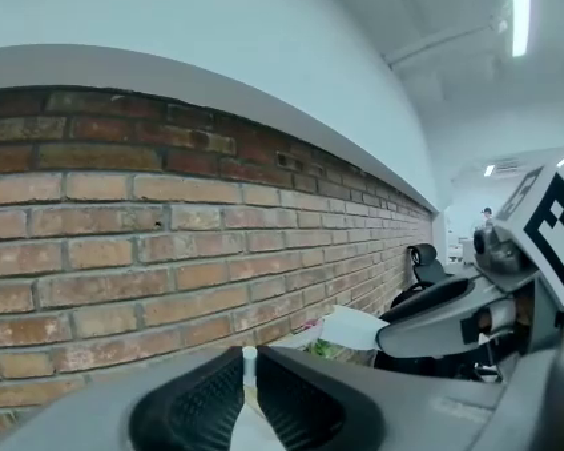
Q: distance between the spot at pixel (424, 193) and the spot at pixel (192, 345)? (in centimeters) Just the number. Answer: 201.8
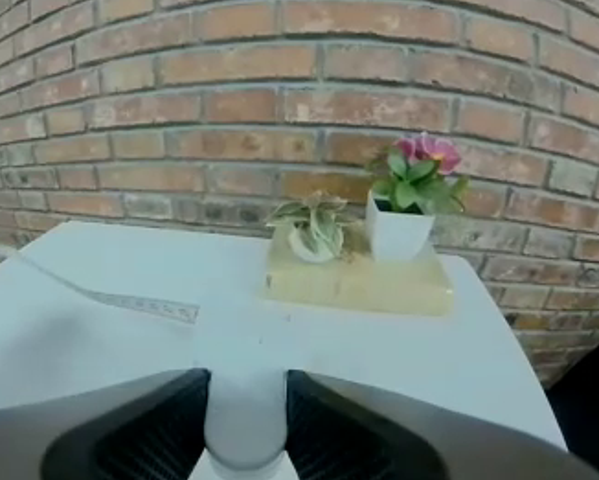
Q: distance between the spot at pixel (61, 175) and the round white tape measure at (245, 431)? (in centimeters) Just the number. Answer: 62.3
